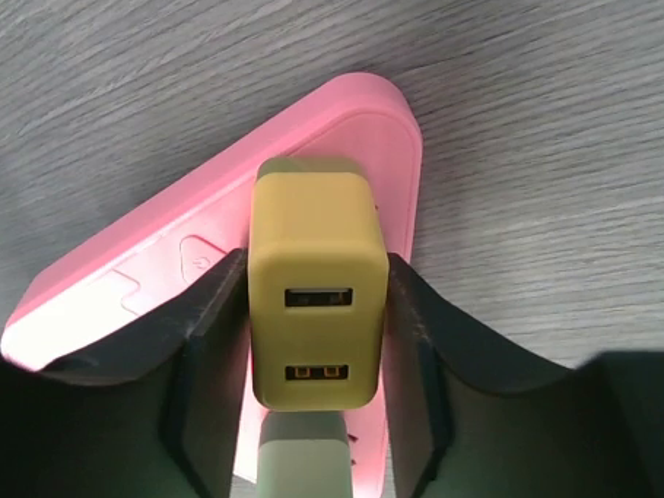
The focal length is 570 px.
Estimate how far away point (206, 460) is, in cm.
8.9
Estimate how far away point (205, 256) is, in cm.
15.3
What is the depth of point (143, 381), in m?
0.063
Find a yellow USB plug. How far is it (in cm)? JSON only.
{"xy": [318, 263], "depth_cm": 11.2}
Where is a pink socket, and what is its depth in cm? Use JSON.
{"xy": [140, 260], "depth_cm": 15.4}
